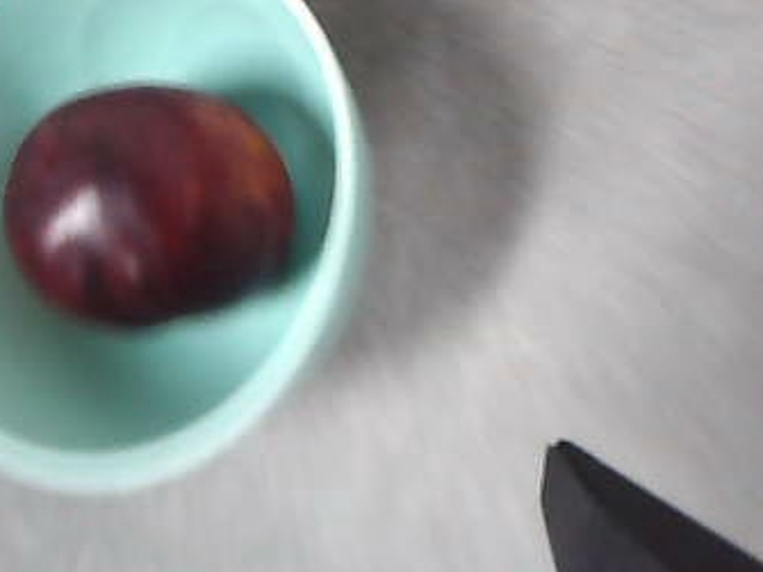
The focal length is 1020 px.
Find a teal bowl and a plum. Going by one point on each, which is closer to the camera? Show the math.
Teal bowl: at (76, 406), depth ≈ 24.4 cm
Plum: at (146, 199), depth ≈ 21.0 cm
Compare the depths: 21.0 < 24.4
Answer: plum
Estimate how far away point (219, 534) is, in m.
0.256
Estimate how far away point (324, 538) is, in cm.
24.4
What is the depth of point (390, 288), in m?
0.247
